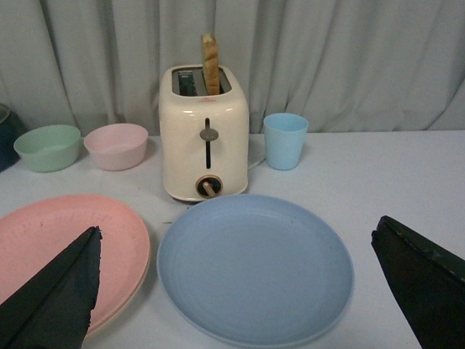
The span of the toaster at (204,128) from edge to edge is 126 millimeters.
The distance between the lens and the light blue plate at (256,272) is 405 millimeters.
The estimated depth of the pink plate at (12,250) from the camera is 433 millimeters.
